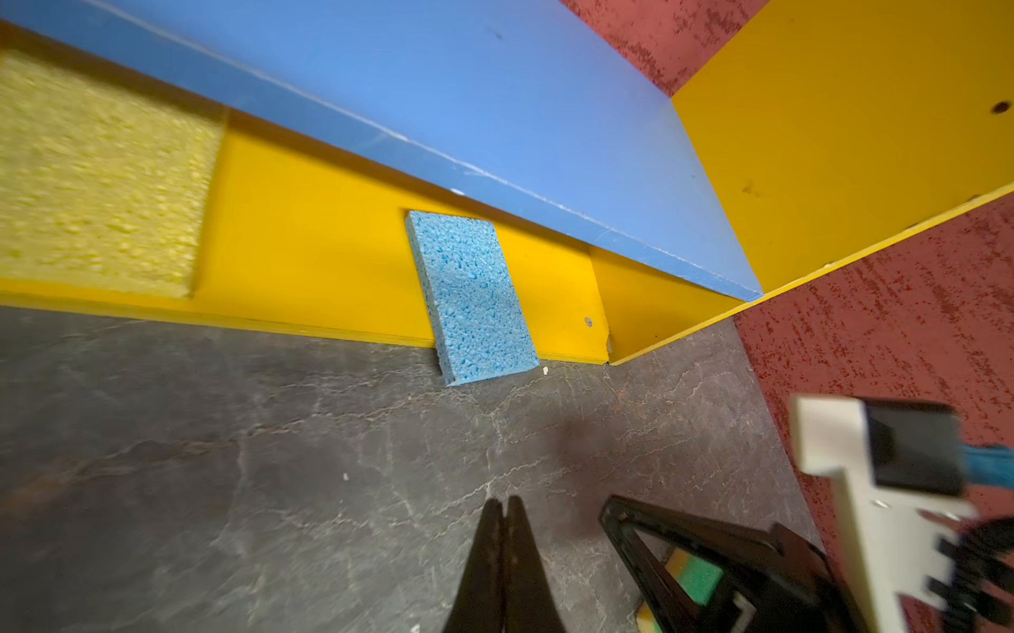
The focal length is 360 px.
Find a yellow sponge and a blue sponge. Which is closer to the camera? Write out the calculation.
Yellow sponge: at (111, 141), depth ≈ 16.4 cm
Blue sponge: at (480, 328), depth ≈ 25.0 cm
Compare the depths: 16.4 < 25.0
Closer to the camera: yellow sponge
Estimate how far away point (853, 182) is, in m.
0.222
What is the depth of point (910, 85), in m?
0.205
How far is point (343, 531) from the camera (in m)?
0.179
